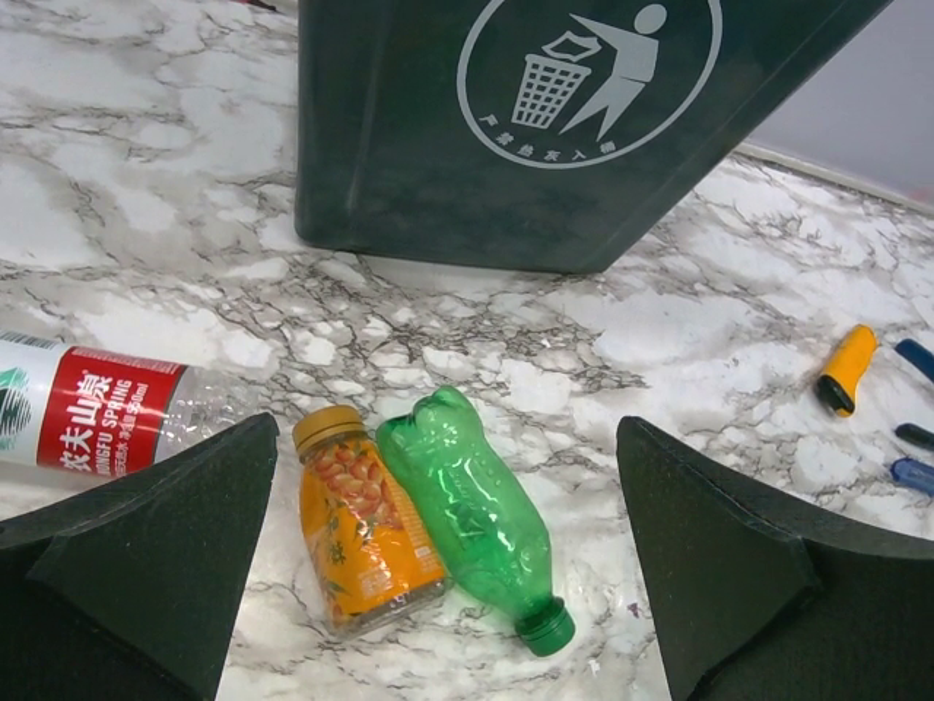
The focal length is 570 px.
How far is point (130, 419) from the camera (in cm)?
26.8
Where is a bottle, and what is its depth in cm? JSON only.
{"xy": [485, 525], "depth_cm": 30.9}
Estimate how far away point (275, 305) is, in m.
0.386
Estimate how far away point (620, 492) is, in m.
0.404
